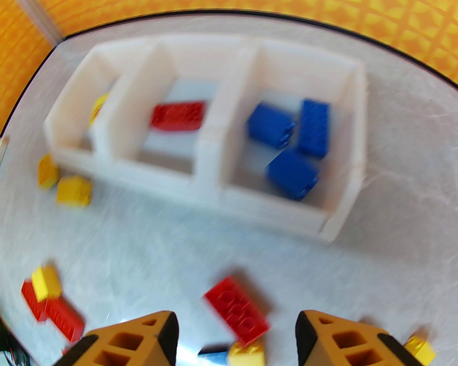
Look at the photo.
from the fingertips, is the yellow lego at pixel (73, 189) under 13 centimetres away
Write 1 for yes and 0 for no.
0
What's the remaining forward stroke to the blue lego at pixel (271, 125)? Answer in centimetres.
around 17.6 centimetres
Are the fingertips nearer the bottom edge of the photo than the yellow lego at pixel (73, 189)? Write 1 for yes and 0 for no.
1
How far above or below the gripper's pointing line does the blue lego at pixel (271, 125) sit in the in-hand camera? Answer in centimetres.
4.2 centimetres up
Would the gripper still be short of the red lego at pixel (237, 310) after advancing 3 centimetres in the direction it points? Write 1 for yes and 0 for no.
1
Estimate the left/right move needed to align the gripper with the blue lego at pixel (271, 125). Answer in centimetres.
3.7 centimetres to the right
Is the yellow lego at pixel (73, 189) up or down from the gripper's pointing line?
down
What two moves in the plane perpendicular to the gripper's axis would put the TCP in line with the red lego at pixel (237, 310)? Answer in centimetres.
0.4 centimetres to the right / 10.0 centimetres down
